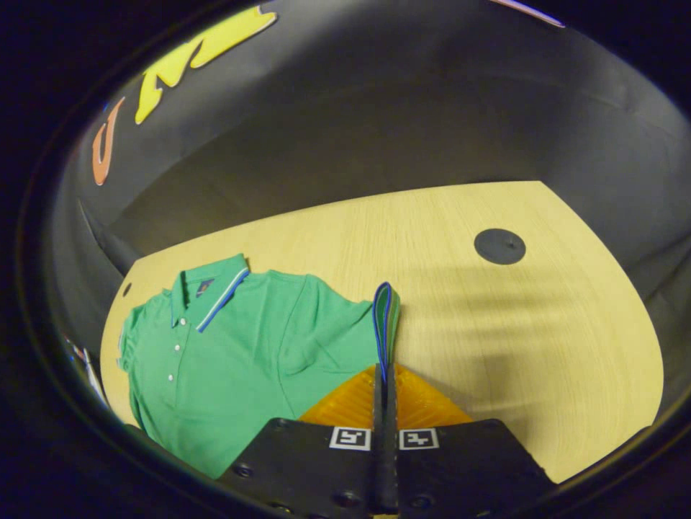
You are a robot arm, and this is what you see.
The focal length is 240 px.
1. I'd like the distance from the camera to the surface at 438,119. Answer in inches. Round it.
8 inches
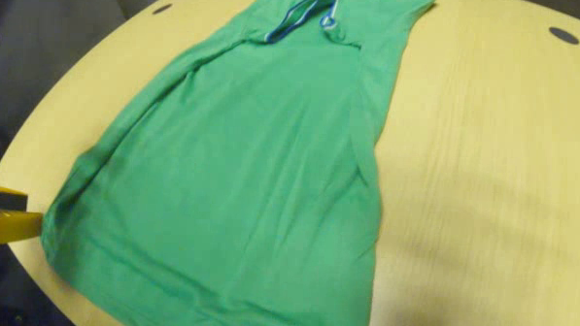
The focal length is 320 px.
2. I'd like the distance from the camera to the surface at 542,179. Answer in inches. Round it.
7 inches
